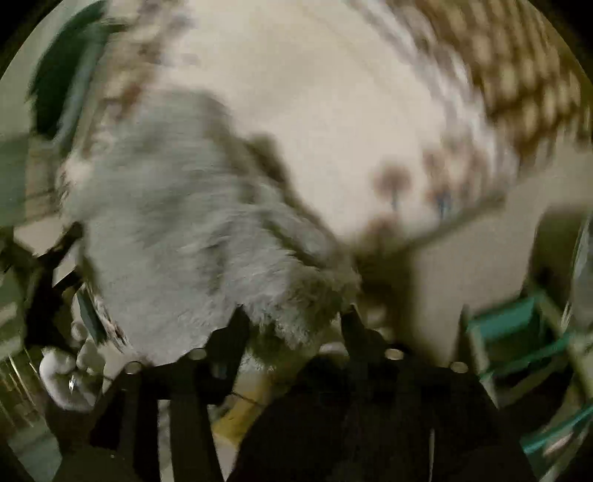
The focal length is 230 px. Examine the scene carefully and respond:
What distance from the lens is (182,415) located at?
0.049 m
